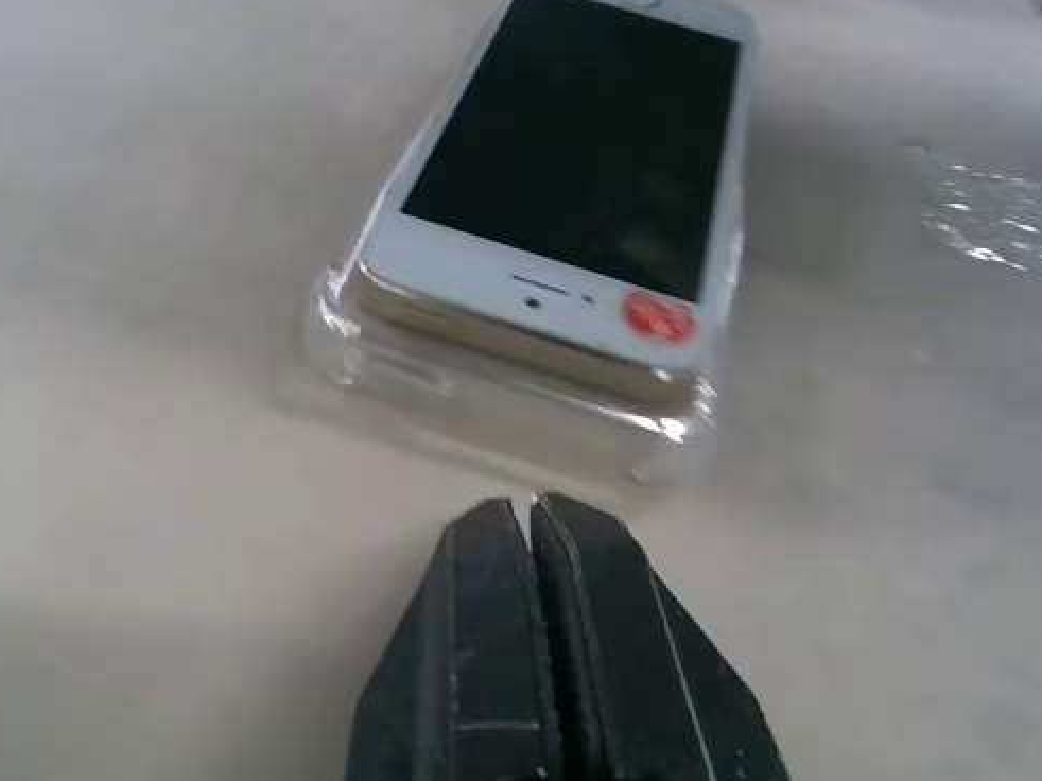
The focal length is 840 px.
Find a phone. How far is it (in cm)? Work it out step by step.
Position in the image: (557, 226)
Edges: (433, 121), (739, 223)
Size in pixels = sqrt((739 - 433)^2 + (223 - 121)^2) = 323 px
Physical size: about 5.4 cm
Distance = focal length * physical size / size in pixels = 840 * 5.4 / 323 = 14.0 cm
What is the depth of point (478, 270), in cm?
11.9
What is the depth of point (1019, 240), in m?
0.175
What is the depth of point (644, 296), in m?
0.122
